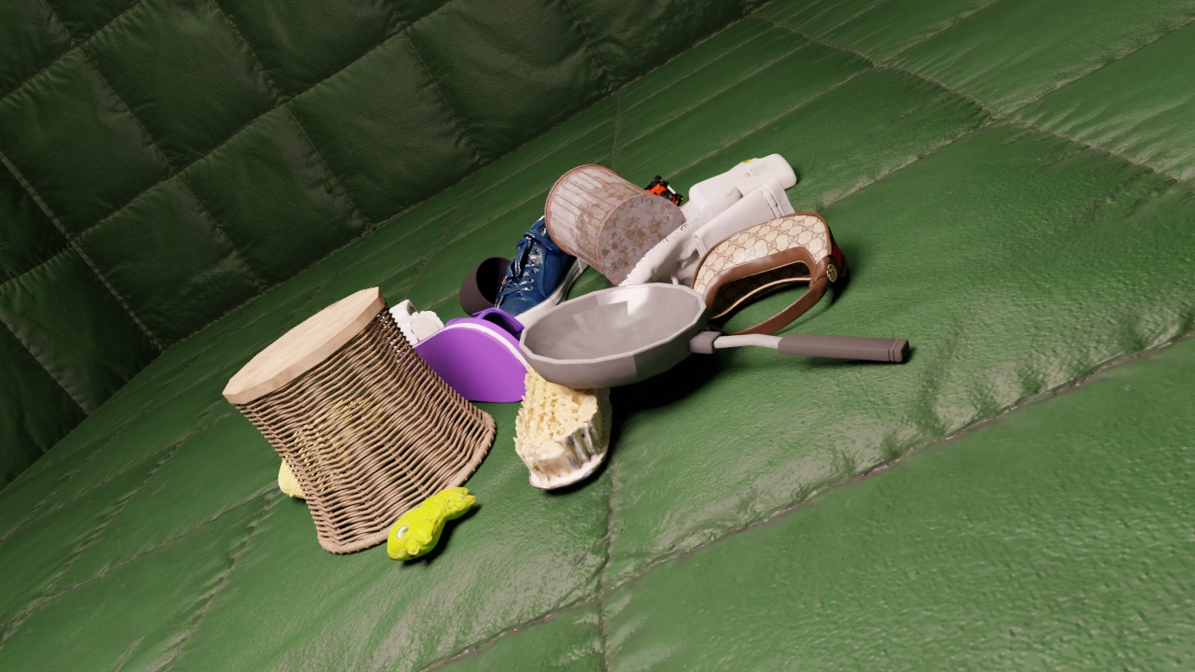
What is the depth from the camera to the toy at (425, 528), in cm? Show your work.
Edges: (392, 558), (464, 487)
Real size across the view ≈ 9.5 cm
Size in pixels = √((464 − 392)² + (558 − 487)²) = 101 px
Focal length ≈ 860 px
Depth = focal length × real size ÷ size in pixels = 860 × 9.5 ÷ 101 = 80.9 cm
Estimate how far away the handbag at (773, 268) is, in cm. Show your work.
Edges: (708, 321), (842, 253)
Real size across the view ≈ 14.8 cm
Size in pixels = √((842 − 708)² + (321 − 253)²) = 150 px
Depth = focal length × real size ÷ size in pixels = 860 × 14.8 ÷ 150 = 84.9 cm
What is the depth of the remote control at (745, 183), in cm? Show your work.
Edges: (683, 206), (796, 178)
Real size across the view ≈ 15.6 cm
Size in pixels = √((796 − 683)² + (206 − 178)²) = 116 px
Depth = focal length × real size ÷ size in pixels = 860 × 15.6 ÷ 116 = 115.7 cm
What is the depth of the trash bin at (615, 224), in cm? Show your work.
Edges: (554, 183), (650, 249)
Real size across the view ≈ 15.3 cm
Size in pixels = √((650 − 554)² + (249 − 183)²) = 116 px
Depth = focal length × real size ÷ size in pixels = 860 × 15.3 ÷ 116 = 113.4 cm
